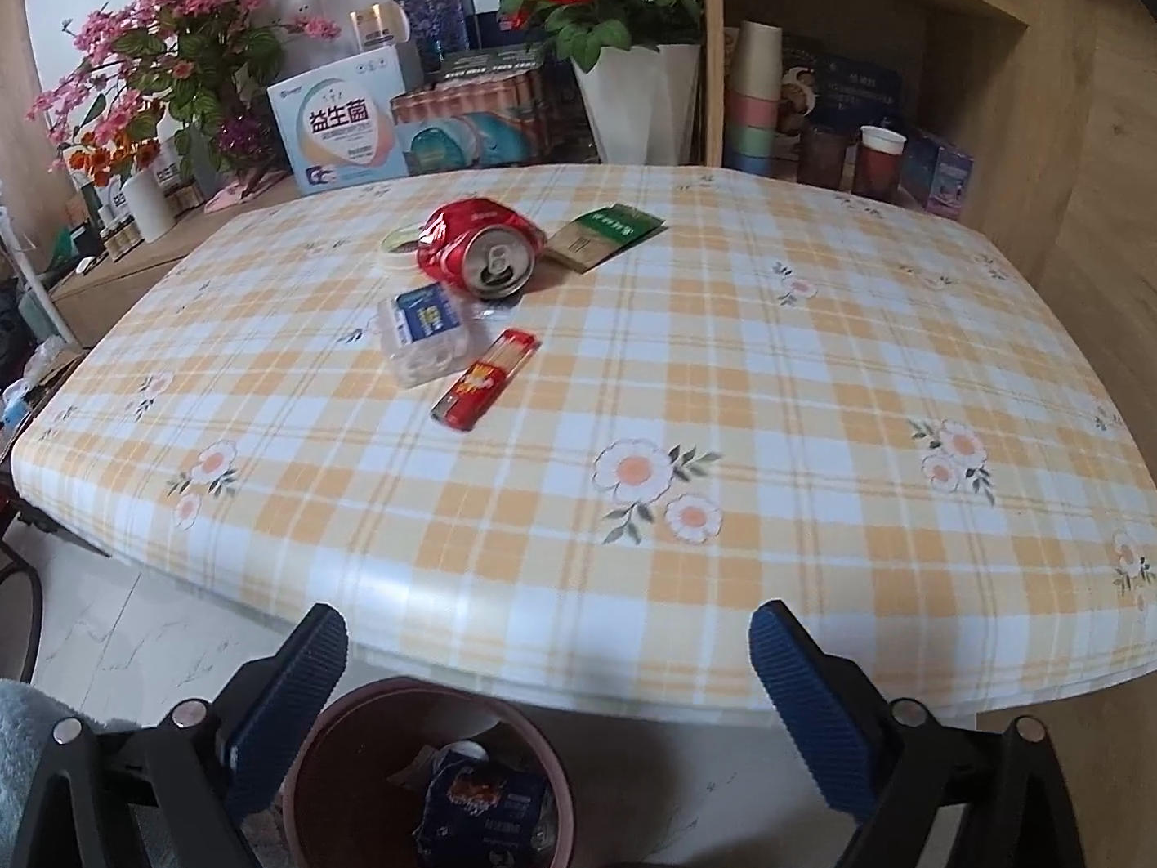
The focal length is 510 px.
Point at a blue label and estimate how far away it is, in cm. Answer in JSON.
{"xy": [424, 312], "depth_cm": 30.9}
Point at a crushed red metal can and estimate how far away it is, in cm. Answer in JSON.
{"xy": [474, 245], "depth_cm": 31.5}
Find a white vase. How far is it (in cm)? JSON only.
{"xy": [637, 94], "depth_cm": 48.7}
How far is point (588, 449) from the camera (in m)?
0.26
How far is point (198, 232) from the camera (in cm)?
80.7
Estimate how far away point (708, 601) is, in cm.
20.1
